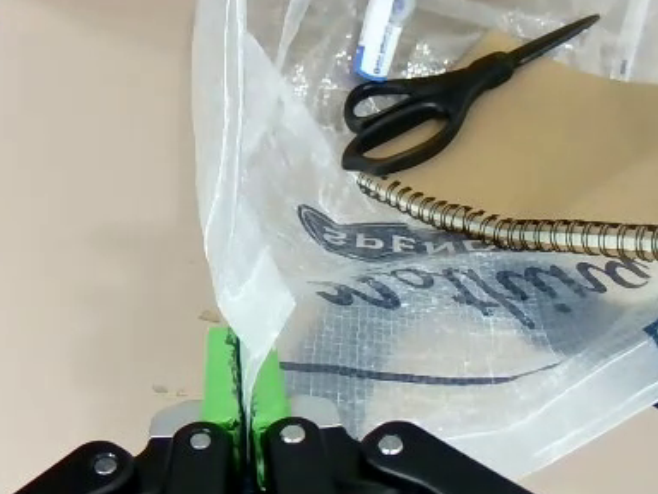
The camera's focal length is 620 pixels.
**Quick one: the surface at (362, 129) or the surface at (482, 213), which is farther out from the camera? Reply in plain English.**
The surface at (362, 129) is the farther one.

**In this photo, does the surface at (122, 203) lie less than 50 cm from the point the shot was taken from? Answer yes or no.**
yes

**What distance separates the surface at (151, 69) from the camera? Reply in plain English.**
Around 35.7 cm.

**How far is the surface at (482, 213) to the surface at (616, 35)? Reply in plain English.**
My estimate is 19.2 cm.

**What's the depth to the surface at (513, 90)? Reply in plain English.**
The camera is 34.3 cm from the surface at (513, 90).

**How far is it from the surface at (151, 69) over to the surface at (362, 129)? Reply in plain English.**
Best guess: 13.4 cm.

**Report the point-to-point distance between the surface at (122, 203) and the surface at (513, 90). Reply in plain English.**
Close to 24.5 cm.

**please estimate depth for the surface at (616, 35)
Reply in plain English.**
Around 36.1 cm.

